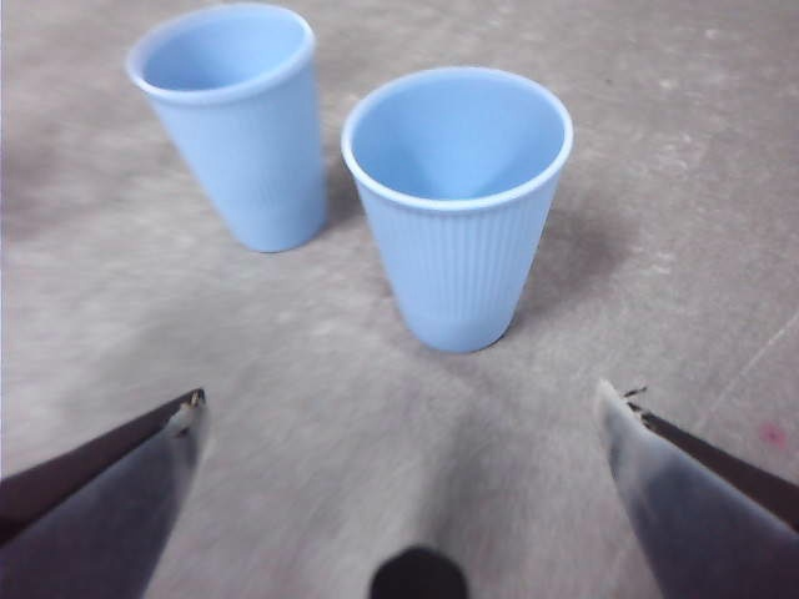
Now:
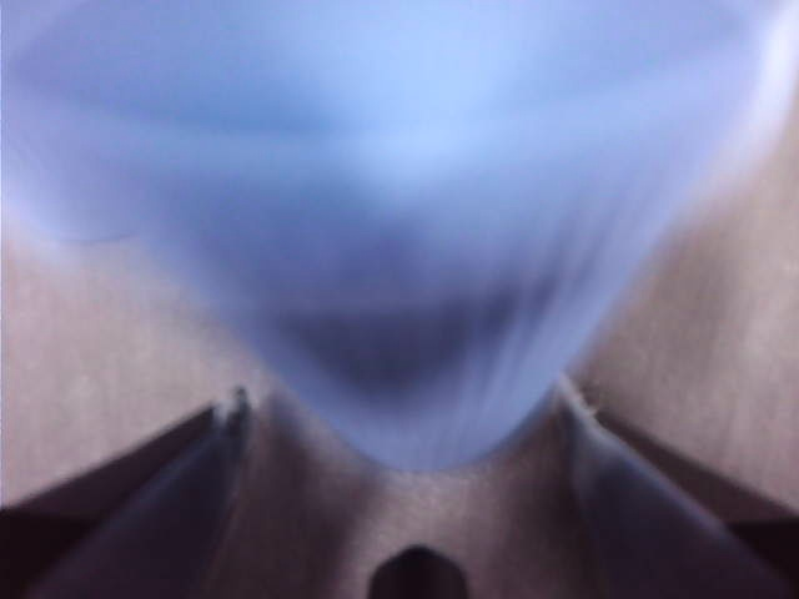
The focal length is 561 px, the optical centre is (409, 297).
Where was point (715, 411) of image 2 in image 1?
[595, 302]
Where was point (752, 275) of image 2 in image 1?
[622, 241]
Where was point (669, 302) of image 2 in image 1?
[577, 256]
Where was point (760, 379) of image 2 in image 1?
[620, 288]
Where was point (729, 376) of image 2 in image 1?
[604, 287]
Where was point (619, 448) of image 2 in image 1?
on the gripper
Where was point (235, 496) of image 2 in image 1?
on the gripper
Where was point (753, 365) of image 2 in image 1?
[617, 282]
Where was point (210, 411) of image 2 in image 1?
on the gripper
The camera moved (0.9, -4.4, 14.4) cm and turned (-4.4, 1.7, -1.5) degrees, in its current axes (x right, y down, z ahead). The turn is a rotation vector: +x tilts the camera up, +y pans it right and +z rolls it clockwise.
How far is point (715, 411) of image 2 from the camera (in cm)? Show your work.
Same point in image 1: (595, 302)
Lens distortion: small
Without the rotation = (595, 302) rotated by (4.4, -1.7, 1.5) degrees = (577, 264)
Parallax in y = 264 - 411 = -147 px
Pixels from centre = 264 - 297 = -33 px
Depth = (focal length * move down - pixels from centre * move ahead) / parallax = (561 * (-4.4) - (-33) * 14.4) / (-147) = (-2468.4 - (-475.2)) / (-147) = -1993.2 / (-147) = 13.6 cm
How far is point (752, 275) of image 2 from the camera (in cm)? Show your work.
Same point in image 1: (622, 241)
Lens distortion: small
Without the rotation = (622, 241) rotated by (4.4, -1.7, 1.5) degrees = (607, 203)
Parallax in x = 607 - 752 = -145 px
Pixels from centre = 607 - 409 = 198 px
Depth = (focal length * move right - pixels from centre * move ahead) / parallax = (561 * 0.9 - 198 * 14.4) / (-145) = (504.9 - 2851.2) / (-145) = -2346.3 / (-145) = 16.2 cm
